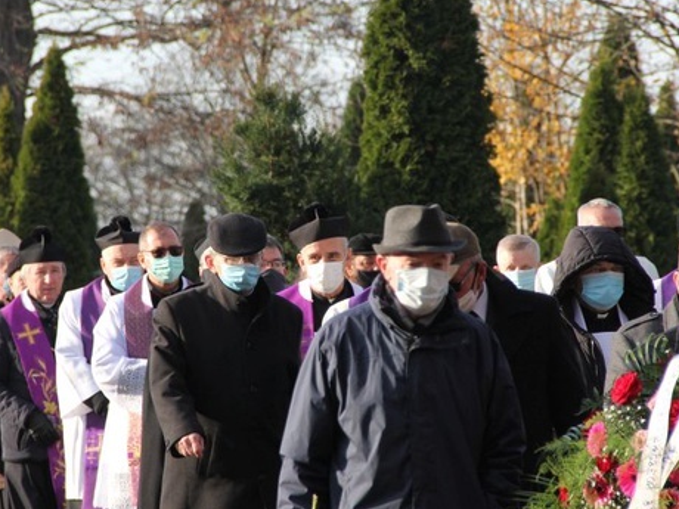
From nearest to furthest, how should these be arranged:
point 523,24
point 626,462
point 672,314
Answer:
point 626,462
point 672,314
point 523,24

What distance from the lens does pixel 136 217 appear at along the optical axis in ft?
257

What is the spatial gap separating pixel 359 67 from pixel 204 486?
4093 centimetres

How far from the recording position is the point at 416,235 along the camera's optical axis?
1138 cm

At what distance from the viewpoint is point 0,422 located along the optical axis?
19599mm

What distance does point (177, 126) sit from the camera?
58574 millimetres

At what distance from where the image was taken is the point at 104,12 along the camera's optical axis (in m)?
58.6

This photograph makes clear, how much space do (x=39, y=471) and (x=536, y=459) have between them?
6.44 m

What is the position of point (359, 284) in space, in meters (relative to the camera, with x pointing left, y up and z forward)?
(-0.11, -0.17, 19.58)

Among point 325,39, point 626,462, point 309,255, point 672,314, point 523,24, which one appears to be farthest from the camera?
point 325,39

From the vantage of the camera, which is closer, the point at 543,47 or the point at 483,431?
the point at 483,431

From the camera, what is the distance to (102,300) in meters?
19.4

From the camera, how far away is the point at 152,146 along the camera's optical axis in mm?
62102

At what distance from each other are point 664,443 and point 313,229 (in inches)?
373

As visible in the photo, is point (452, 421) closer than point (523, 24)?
Yes

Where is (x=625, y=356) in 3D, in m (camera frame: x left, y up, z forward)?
(-0.92, -0.33, 11.12)

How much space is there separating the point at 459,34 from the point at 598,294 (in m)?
22.4

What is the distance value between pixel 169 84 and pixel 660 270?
15148 millimetres

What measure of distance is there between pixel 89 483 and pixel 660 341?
26.2ft

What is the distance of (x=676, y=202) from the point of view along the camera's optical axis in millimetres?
52471

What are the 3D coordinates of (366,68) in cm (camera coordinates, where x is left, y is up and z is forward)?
(-30, 206, 3797)

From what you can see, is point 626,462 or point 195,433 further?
point 195,433

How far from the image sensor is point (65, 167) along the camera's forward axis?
4935cm
